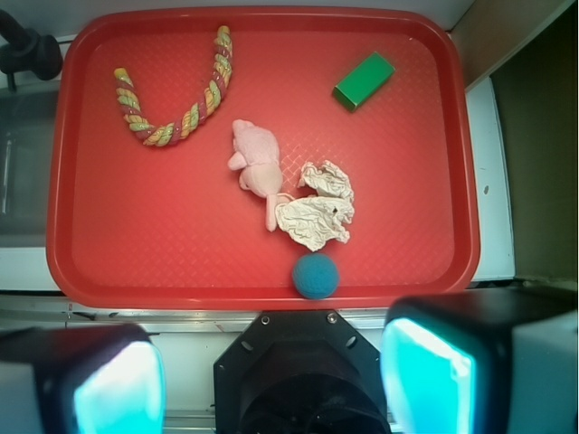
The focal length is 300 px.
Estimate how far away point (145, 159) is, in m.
0.296
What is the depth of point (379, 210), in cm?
29.6
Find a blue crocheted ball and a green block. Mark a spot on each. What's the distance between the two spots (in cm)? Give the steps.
Blue crocheted ball: pixel (315, 276), depth ≈ 26.0 cm
Green block: pixel (363, 80), depth ≈ 29.8 cm
Offset across the image ≈ 19.9 cm
Depth offset = 29.8 - 26.0 = 3.8 cm
Total distance = √(offset across the image² + depth offset²) = √(19.9² + 3.8²) = 20.3 cm
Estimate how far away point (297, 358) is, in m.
0.222
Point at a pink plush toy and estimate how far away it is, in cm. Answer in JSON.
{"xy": [258, 163], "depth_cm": 27.3}
